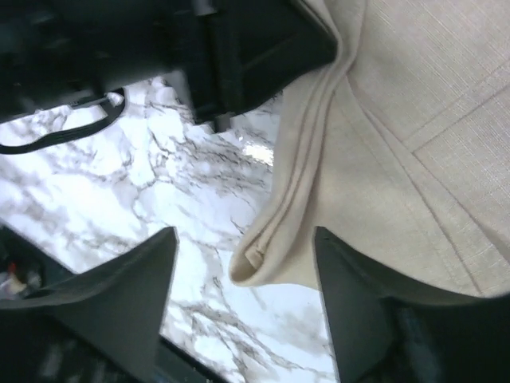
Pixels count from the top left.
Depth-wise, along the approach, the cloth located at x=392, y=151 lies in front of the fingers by 7 cm.
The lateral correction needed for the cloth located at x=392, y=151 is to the right.
